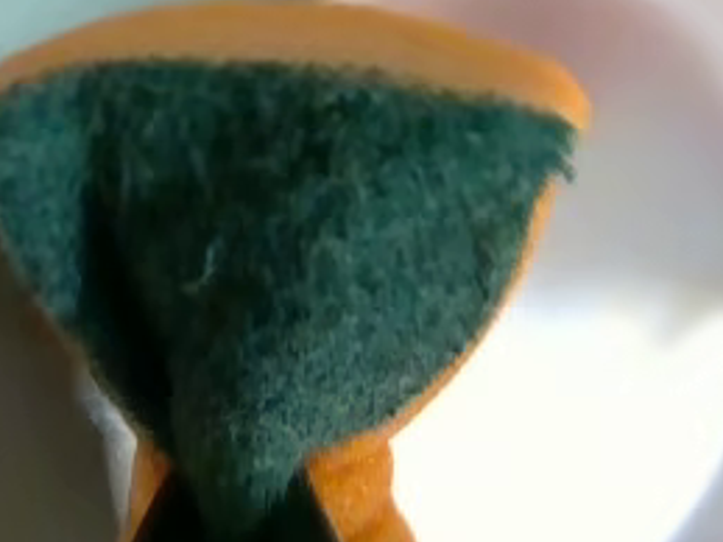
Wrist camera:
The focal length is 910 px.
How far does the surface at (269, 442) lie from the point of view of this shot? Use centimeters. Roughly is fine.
The depth is 8 centimeters.

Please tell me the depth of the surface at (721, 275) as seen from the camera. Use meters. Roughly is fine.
0.25 meters or so.

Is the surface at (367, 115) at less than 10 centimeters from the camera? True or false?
True

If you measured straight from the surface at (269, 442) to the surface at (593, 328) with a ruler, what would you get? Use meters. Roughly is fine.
My estimate is 0.17 meters.

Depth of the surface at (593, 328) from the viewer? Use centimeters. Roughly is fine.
Maybe 24 centimeters.

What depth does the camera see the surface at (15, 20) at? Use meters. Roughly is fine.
0.16 meters from the camera.

